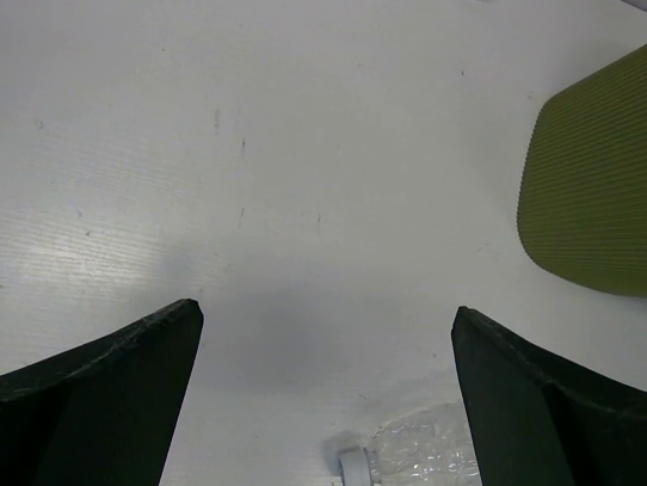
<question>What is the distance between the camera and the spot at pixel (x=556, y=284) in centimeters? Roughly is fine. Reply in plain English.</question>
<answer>47 centimeters or so.</answer>
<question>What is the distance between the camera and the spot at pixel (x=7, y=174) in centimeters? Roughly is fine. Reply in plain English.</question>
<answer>33 centimeters or so.</answer>
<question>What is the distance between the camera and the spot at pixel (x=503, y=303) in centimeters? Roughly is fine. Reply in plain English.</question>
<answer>45 centimeters or so.</answer>
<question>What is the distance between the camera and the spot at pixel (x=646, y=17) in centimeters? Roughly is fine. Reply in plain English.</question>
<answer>53 centimeters or so.</answer>
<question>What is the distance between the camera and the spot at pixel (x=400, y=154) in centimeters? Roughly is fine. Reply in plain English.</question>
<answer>42 centimeters or so.</answer>
